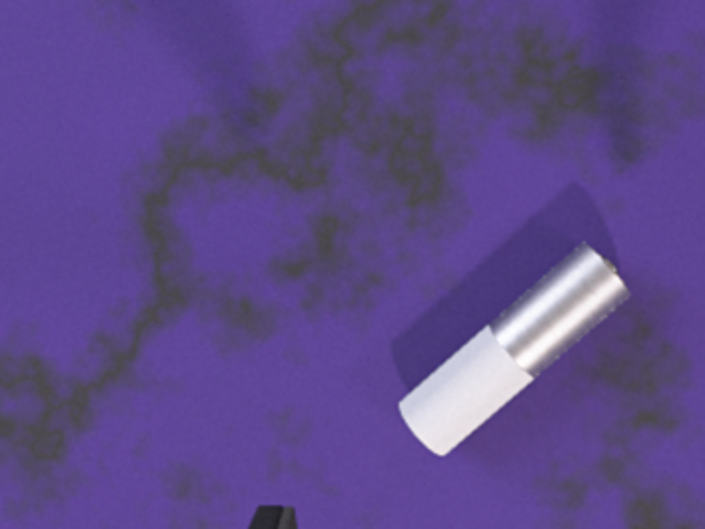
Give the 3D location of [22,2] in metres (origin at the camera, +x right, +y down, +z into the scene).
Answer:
(-0.092, -0.074, 0.229)

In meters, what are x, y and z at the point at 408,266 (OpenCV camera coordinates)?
(0.016, 0.001, 0.205)

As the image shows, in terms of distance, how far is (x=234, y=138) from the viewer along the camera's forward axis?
0.216 m

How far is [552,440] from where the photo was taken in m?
0.196

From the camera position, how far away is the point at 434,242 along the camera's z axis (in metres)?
0.203

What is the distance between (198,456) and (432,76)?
12.7 cm

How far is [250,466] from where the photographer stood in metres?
0.217

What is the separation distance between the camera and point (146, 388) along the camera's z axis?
0.734 ft

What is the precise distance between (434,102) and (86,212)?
0.105m

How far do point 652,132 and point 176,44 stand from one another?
0.133m

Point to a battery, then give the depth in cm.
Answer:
(514, 348), 18.0 cm

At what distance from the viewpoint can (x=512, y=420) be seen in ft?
0.652

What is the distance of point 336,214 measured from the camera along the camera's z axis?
0.209 metres

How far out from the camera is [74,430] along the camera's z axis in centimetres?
22.9
